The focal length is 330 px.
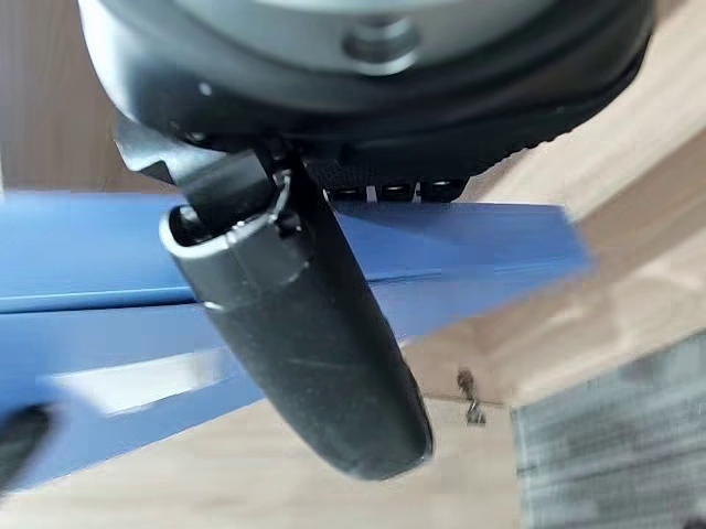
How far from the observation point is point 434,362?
0.576 m

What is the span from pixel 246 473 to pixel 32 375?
311mm

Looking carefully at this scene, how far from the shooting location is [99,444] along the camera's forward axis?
0.140m

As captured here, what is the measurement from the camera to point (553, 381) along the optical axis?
558mm

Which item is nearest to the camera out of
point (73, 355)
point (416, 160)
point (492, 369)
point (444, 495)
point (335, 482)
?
point (416, 160)

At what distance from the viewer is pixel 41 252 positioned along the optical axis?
0.237 feet

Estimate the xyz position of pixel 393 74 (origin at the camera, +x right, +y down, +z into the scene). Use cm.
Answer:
(0.5, -2.6, 4.3)

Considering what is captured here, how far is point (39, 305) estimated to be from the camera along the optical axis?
7.2 cm

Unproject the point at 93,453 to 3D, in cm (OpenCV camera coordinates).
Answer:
(-11.1, 7.7, 14.3)

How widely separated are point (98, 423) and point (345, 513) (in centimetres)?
35.3

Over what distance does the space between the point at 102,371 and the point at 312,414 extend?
69 millimetres

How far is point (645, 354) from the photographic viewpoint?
486mm

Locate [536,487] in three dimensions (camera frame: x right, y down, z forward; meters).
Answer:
(0.323, 0.372, 0.581)

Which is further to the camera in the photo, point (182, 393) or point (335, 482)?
point (335, 482)

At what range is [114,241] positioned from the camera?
0.249 ft

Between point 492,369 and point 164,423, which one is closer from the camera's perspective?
point 164,423

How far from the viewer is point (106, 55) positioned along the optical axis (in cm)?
4.4

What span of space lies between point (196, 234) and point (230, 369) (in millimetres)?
78

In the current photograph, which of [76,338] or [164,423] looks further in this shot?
[164,423]

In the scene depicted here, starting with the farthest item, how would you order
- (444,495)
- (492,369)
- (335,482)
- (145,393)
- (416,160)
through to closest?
(492,369)
(444,495)
(335,482)
(145,393)
(416,160)

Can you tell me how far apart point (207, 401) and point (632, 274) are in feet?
1.936

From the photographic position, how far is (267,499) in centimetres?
35.0

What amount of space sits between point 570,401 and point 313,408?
0.662m
